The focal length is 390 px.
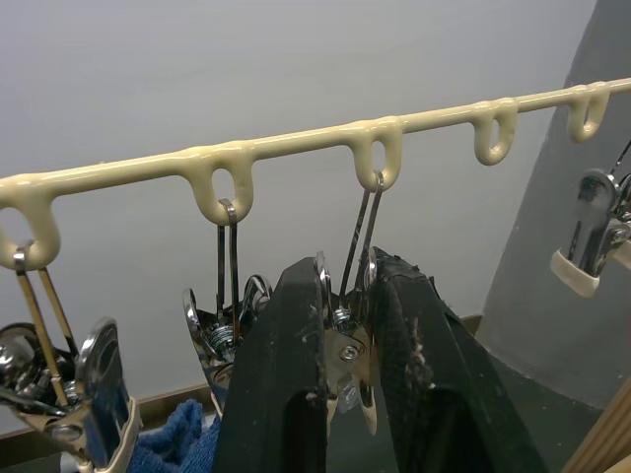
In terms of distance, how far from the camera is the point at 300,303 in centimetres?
7.7

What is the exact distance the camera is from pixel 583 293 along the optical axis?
5.85 inches

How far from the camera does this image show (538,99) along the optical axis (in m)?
0.119

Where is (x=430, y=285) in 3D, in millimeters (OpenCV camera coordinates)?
(25, 12, 81)

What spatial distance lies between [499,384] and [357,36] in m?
0.674

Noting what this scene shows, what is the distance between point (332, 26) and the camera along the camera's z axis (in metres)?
0.620

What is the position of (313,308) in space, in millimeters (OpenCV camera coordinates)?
(0, 15, 75)

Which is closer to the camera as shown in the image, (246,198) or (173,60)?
(246,198)

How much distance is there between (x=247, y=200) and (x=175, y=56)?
21.84 inches

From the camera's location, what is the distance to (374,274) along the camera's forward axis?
0.294 feet

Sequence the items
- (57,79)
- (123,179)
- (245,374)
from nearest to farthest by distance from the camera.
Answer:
(245,374)
(123,179)
(57,79)

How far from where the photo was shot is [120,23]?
53.1cm

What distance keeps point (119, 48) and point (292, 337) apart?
1.996ft

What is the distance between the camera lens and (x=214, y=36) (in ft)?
1.884

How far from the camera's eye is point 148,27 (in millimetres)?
543

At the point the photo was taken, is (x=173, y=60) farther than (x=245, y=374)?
Yes

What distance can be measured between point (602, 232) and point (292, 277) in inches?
4.73

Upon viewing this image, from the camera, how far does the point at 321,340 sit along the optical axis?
6.7cm

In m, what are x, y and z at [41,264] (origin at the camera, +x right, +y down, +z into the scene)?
(-0.072, 0.009, 0.104)

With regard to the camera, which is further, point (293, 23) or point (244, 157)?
point (293, 23)

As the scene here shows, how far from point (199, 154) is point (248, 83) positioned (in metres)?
0.574

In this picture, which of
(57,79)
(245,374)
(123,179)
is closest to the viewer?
(245,374)
